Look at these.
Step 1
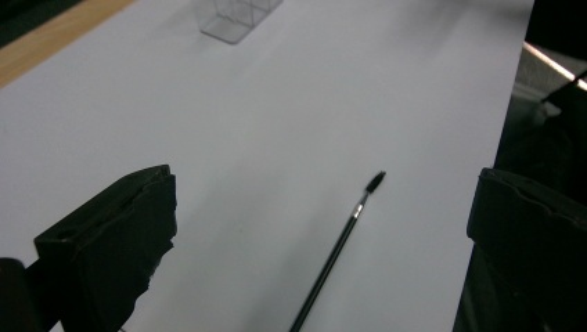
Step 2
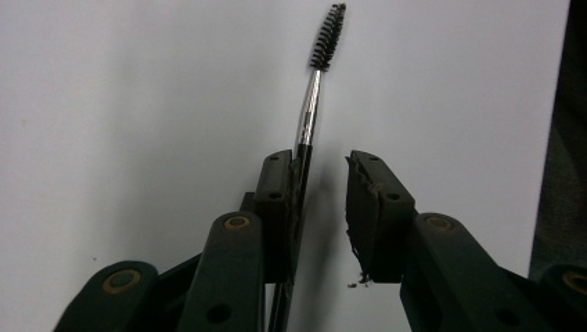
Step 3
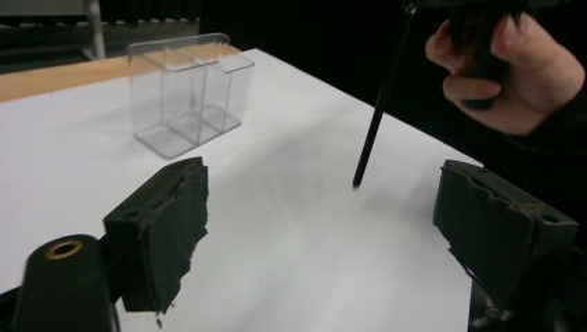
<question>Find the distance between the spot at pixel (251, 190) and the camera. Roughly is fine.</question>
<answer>32 centimetres</answer>
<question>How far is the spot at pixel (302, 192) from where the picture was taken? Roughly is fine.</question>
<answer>34 centimetres</answer>
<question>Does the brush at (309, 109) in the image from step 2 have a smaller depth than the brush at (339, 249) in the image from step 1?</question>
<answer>Yes</answer>
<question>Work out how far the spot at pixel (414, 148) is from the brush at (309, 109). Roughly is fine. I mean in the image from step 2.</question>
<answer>5 centimetres</answer>
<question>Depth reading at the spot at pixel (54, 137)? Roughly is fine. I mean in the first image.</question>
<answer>30 centimetres</answer>
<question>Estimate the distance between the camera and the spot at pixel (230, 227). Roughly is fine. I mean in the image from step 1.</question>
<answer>26 centimetres</answer>
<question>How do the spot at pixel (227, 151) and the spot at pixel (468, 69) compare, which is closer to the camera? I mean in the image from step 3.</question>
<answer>The spot at pixel (468, 69)</answer>
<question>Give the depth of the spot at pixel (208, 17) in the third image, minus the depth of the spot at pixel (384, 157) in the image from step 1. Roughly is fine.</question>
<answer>106 centimetres</answer>
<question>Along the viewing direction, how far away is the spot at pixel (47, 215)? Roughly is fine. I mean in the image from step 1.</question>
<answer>26 centimetres</answer>
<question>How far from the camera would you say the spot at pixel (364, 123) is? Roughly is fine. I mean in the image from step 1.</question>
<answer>32 centimetres</answer>
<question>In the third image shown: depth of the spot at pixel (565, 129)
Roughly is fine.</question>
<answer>24 centimetres</answer>
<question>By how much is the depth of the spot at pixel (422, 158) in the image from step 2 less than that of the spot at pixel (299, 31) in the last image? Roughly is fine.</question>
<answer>89 centimetres</answer>
